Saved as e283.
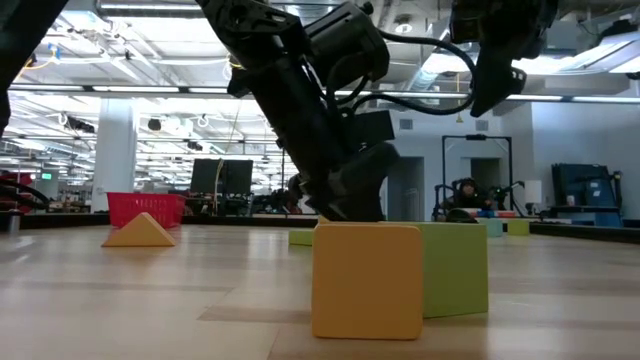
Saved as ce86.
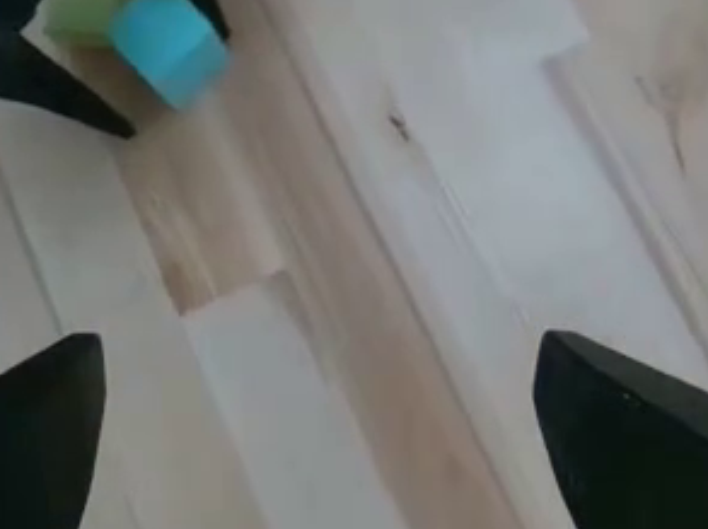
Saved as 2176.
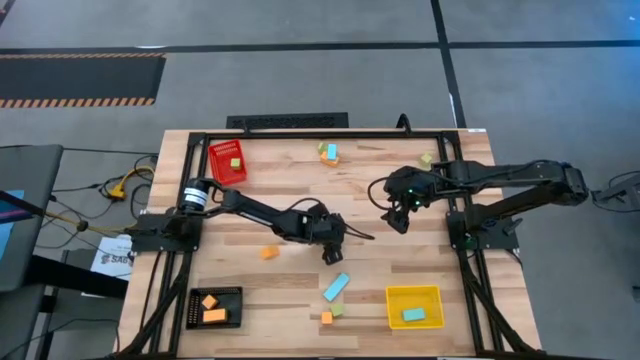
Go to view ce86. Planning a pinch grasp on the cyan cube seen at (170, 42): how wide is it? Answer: 3.9 centimetres
